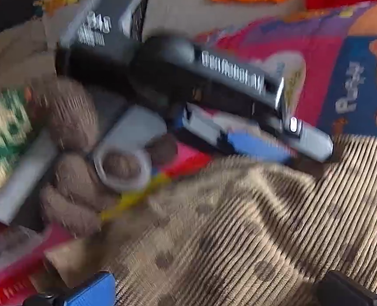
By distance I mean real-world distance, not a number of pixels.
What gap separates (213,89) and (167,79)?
1.08 inches

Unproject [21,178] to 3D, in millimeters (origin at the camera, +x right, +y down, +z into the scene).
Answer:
(-108, 13, 191)

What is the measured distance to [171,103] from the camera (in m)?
0.21

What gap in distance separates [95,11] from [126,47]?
3.5 centimetres

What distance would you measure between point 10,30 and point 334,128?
2.20m

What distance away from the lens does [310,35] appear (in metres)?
0.42

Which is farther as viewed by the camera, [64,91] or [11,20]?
[11,20]

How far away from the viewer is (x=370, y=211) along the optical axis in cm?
15.5

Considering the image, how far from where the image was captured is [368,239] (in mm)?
143

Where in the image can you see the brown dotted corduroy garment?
(257, 243)

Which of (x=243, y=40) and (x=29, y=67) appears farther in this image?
(x=29, y=67)

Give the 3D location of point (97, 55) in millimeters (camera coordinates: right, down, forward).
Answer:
(-55, -59, 185)

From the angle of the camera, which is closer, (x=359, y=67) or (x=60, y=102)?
(x=60, y=102)

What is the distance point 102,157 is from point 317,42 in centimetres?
33.6

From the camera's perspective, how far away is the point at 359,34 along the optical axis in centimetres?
35.2

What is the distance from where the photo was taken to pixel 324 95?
35.2cm

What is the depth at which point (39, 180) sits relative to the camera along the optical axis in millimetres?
195

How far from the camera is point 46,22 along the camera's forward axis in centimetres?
194.8
